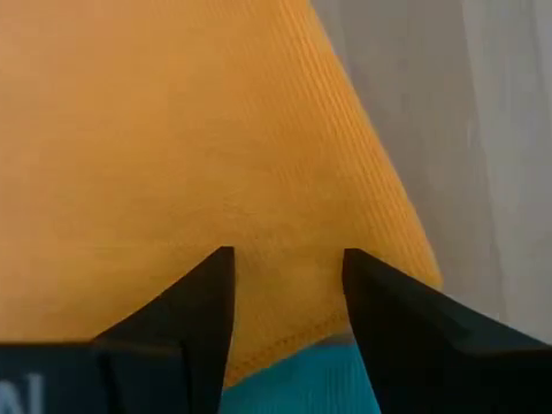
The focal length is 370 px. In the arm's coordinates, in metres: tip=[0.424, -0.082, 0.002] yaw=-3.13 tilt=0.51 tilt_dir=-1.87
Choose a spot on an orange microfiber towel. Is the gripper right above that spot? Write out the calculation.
Orange microfiber towel: pixel (128, 132)
Spot straight below the gripper: (288, 268)
Offset right in the image ≈ -0.051 m
Offset up in the image ≈ 0.043 m
Image right, in the arm's axes = (cos(yaw), sin(yaw)) = (cos(-3.13), sin(-3.13)) = (-1.000, -0.012)
Image up, in the arm's axes = (-sin(yaw), cos(yaw)) = (0.012, -1.000)
Move = offset right × image right + offset up × image up = -0.051 × (-1.000, -0.012) + 0.043 × (0.012, -1.000) = (0.052, -0.042) m
New position = tip + move = (0.424, -0.082) + (0.052, -0.042) = (0.476, -0.124) m
Length of the move = √(0.052² + (-0.042)²) = 0.067 m
Lined up (within 0.02 m)? 0.067 ≥ 0.02, so no
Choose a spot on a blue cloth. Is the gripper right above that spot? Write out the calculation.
Blue cloth: pixel (314, 383)
Spot straight below the gripper: (288, 268)
Offset right in the image ≈ 0.009 m
Offset up in the image ≈ -0.035 m
Image right, in the arm's axes = (cos(yaw), sin(yaw)) = (cos(-3.13), sin(-3.13)) = (-1.000, -0.012)
Image up, in the arm's axes = (-sin(yaw), cos(yaw)) = (0.012, -1.000)
Move = offset right × image right + offset up × image up = 0.009 × (-1.000, -0.012) + (-0.035) × (0.012, -1.000) = (-0.009, 0.035) m
New position = tip + move = (0.424, -0.082) + (-0.009, 0.035) = (0.415, -0.047) m
Length of the move = √((-0.009)² + 0.035²) = 0.036 m
Lined up (within 0.02 m)? 0.036 ≥ 0.02, so no
